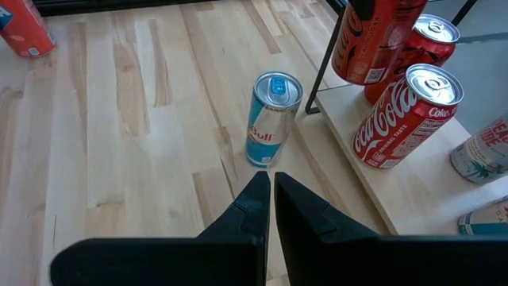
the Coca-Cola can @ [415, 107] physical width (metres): 0.063
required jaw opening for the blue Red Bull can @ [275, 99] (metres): 0.048
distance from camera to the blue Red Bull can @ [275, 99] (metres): 0.262
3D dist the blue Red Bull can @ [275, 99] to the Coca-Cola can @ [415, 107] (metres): 0.131
